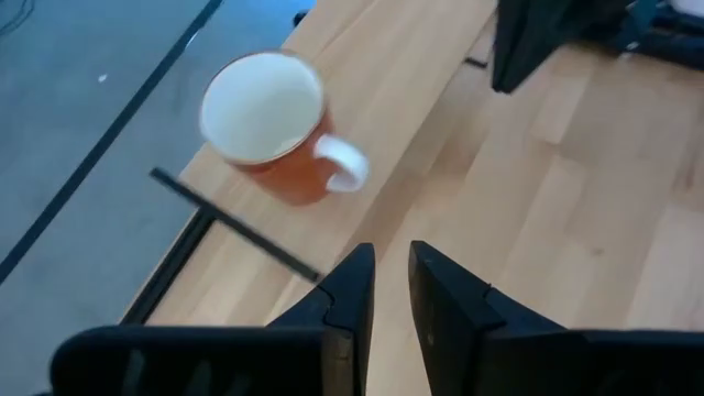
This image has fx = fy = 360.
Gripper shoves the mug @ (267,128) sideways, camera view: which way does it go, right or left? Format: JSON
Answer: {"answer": "left"}
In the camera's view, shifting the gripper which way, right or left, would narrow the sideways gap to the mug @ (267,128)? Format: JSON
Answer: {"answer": "left"}
